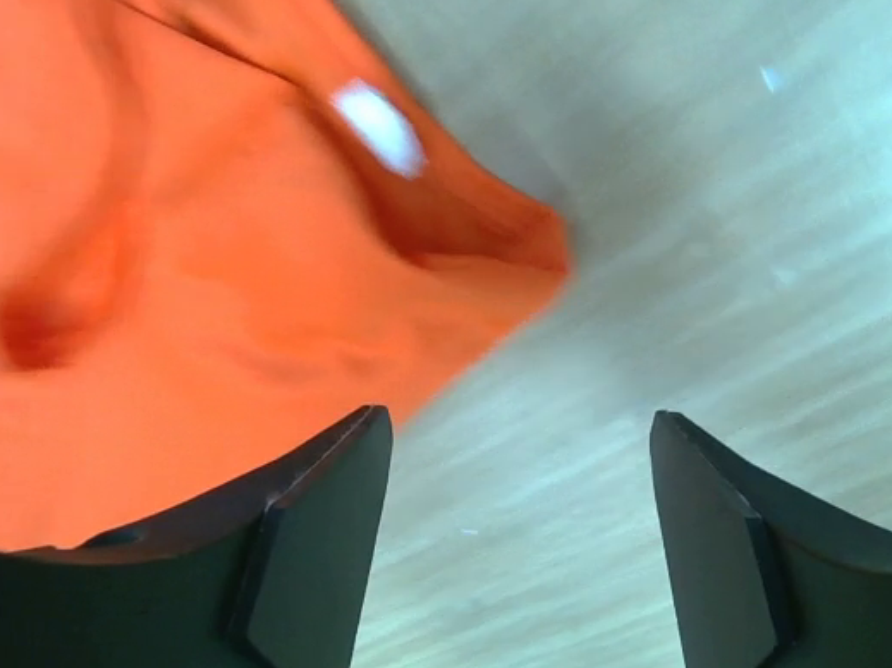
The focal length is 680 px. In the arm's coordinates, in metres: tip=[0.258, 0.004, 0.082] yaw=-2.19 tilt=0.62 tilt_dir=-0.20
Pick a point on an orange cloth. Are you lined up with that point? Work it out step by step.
Orange cloth: pixel (210, 279)
Going straight down, the gripper lands at: (584, 329)
Gap right in the picture ≈ -0.138 m
Gap up in the picture ≈ 0.008 m
Picture right, in the arm's axes = (cos(yaw), sin(yaw)) = (cos(-2.19), sin(-2.19)) = (-0.580, -0.814)
Picture up, in the arm's axes = (-sin(yaw), cos(yaw)) = (0.814, -0.580)
Move = gap right · picture right + gap up · picture up = -0.138 · (-0.580, -0.814) + 0.008 · (0.814, -0.580) = (0.087, 0.108) m
Goal = tip + move = (0.258, 0.004) + (0.087, 0.108) = (0.345, 0.112) m
Distance to move = √(0.087² + 0.108²) = 0.139 m
Lined up (within 0.02 m)? 0.139 ≥ 0.02, so no
